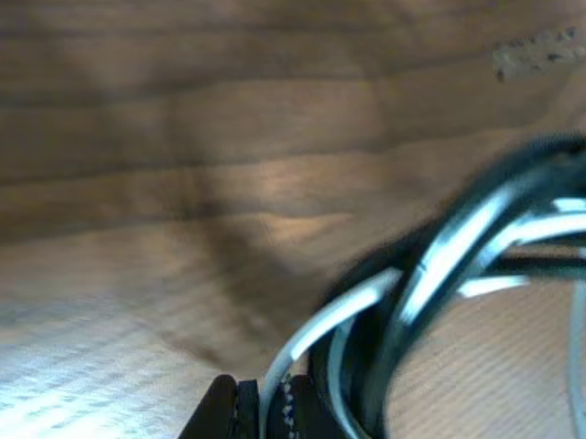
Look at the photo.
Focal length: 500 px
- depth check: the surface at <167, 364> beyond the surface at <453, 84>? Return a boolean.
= False
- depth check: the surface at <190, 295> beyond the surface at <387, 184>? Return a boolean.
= False
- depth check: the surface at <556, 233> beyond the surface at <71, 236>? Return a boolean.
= False
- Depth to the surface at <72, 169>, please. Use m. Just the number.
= 0.123
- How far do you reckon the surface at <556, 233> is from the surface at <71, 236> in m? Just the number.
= 0.108
